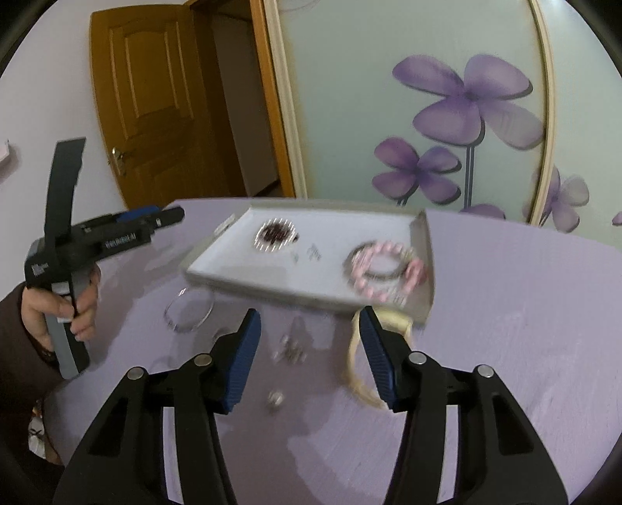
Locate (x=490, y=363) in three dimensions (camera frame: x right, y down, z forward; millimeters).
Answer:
(155, 96, 146)

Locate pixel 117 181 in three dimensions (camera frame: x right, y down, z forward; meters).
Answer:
(-1.071, -0.391, 0.970)

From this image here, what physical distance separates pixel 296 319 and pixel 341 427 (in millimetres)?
114

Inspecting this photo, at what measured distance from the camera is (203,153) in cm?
149.1

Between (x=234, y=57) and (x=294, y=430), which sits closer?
(x=294, y=430)

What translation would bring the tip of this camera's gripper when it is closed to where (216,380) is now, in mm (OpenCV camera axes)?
(-32, 6, -63)

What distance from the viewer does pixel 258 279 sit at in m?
0.282

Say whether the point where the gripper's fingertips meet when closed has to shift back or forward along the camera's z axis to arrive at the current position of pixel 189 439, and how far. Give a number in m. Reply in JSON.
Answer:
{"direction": "back", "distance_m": 0.089}

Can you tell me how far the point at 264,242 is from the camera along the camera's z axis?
0.342 meters

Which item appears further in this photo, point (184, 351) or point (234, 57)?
point (234, 57)

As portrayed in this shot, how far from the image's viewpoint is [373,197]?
2.445ft

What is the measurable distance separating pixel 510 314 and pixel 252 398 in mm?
259

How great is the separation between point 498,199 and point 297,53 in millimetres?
754

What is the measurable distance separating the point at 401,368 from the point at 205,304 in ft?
0.792

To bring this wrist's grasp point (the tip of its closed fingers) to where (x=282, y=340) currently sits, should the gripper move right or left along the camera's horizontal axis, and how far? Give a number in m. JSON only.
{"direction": "left", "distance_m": 0.026}

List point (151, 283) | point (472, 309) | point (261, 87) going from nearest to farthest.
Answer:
point (472, 309) → point (151, 283) → point (261, 87)

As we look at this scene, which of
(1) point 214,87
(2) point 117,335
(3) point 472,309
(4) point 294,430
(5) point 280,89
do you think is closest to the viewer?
(4) point 294,430

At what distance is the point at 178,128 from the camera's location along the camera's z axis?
123.5 cm

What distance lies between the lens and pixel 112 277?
1.096ft

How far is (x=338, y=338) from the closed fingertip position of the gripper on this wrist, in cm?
8.6

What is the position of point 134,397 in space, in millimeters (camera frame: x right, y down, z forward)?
(-54, 45, 49)

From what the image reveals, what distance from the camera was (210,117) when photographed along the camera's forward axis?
146.2 centimetres

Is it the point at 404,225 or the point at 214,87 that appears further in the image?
the point at 214,87

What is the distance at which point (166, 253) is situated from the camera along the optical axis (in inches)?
14.54

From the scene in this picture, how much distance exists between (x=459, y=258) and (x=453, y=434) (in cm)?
21.1

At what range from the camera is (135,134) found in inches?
38.40

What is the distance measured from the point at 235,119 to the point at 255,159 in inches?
19.27
